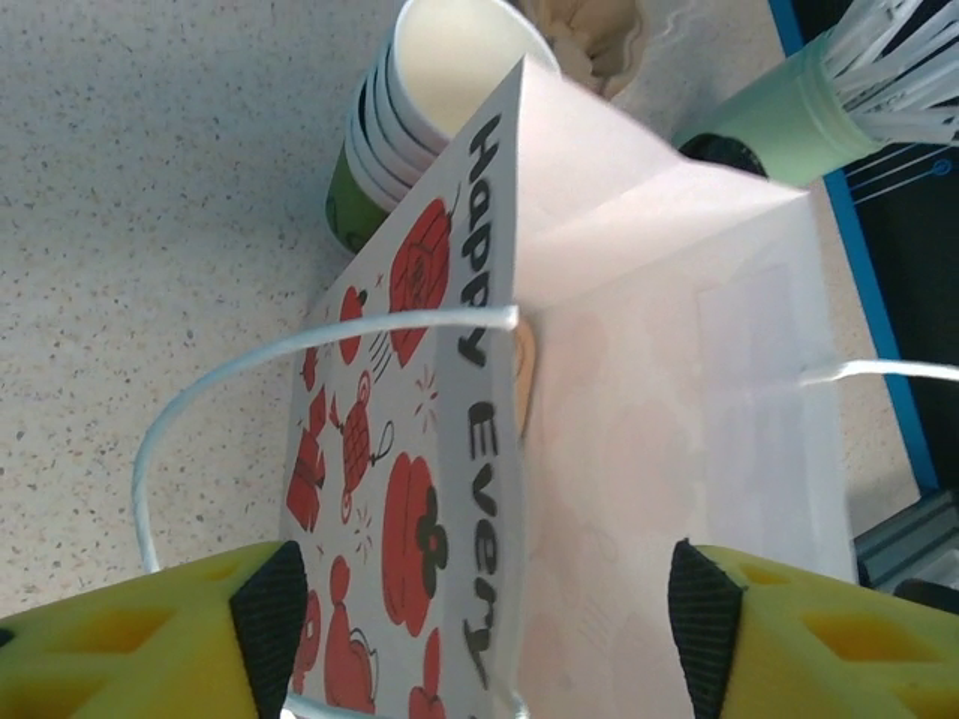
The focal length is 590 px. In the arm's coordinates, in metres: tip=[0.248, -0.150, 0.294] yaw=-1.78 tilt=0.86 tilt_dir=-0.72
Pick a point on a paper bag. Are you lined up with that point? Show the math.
Paper bag: pixel (484, 583)
Going straight down, the gripper lands at: (247, 523)
Gap right in the picture ≈ 0.020 m
Gap up in the picture ≈ -0.007 m
Picture right, in the arm's axes = (cos(yaw), sin(yaw)) = (cos(-1.78), sin(-1.78)) = (-0.208, -0.978)
Picture up, in the arm's axes = (-sin(yaw), cos(yaw)) = (0.978, -0.208)
Move = gap right · picture right + gap up · picture up = 0.020 · (-0.208, -0.978) + (-0.007) · (0.978, -0.208) = (-0.011, -0.018) m
Target = tip + move = (0.248, -0.150) + (-0.011, -0.018) = (0.237, -0.168) m
Distance to move = √((-0.011)² + (-0.018)²) = 0.021 m
Lined up (within 0.02 m)? 0.021 ≥ 0.02, so no
